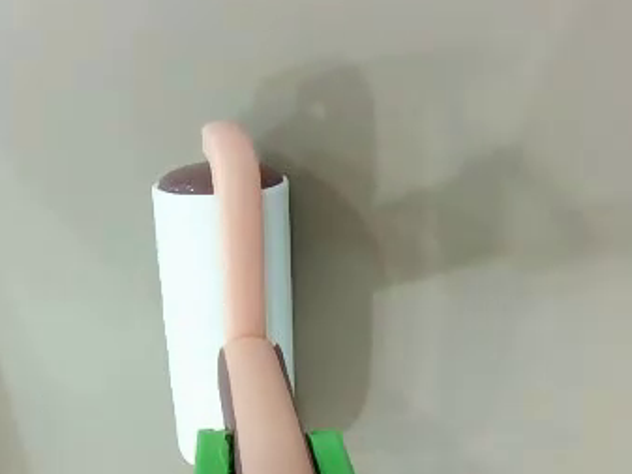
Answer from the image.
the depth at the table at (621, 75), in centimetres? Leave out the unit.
17.8

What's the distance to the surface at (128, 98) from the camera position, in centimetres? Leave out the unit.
27.1

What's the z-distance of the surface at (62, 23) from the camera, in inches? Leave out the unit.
11.1

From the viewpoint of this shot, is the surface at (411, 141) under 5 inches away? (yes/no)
No

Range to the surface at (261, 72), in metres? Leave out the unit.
0.237

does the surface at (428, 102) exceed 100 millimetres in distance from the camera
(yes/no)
Yes

